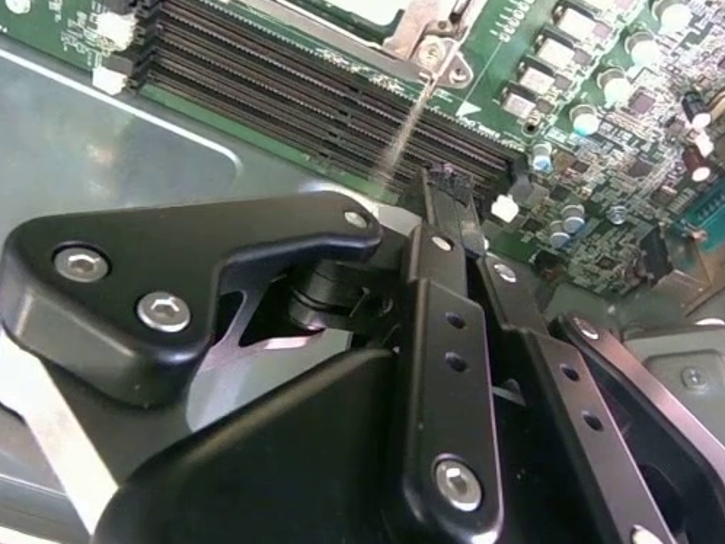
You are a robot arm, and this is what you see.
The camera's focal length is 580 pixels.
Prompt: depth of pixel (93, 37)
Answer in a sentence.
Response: Pixel (93, 37) sits 0.202 m from the camera.

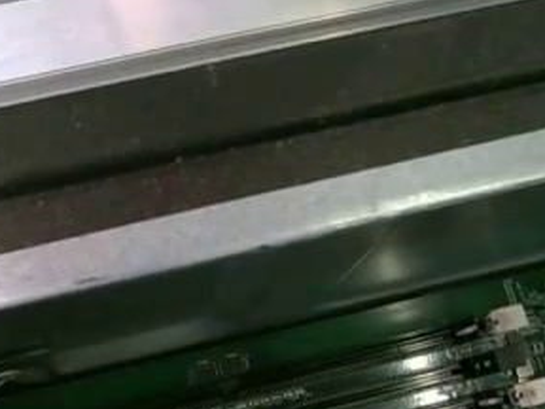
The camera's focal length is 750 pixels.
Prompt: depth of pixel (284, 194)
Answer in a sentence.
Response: Pixel (284, 194) sits 0.071 m from the camera.

